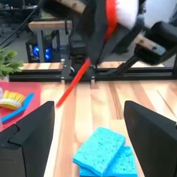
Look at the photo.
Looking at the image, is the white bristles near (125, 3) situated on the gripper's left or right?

Right.

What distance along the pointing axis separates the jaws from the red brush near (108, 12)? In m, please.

0.11 m.

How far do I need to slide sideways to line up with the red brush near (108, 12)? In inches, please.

Right 1 in.

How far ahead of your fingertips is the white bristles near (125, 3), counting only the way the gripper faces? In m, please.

0.11 m.

